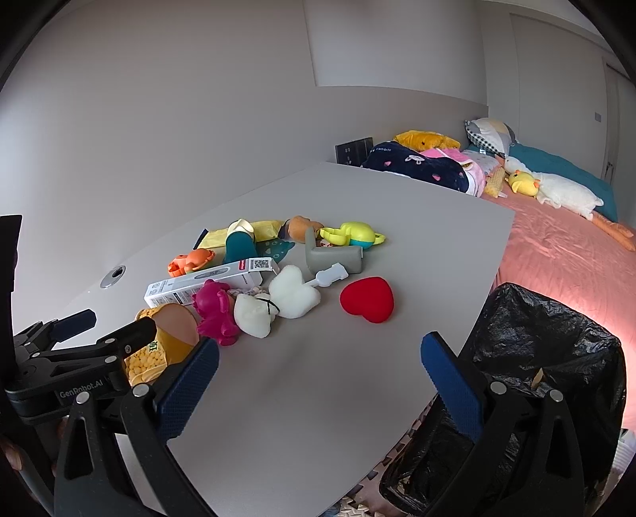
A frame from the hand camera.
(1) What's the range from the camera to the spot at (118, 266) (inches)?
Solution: Around 14.0 inches.
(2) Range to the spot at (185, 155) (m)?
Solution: About 0.382 meters from the camera.
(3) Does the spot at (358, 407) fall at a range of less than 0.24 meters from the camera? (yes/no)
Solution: Yes.
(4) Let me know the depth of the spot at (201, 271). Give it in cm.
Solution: I'd estimate 25.8 centimeters.
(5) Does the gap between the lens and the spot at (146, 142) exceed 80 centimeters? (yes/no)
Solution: No.
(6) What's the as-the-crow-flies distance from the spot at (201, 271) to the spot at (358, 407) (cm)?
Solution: I get 21.8 centimeters.
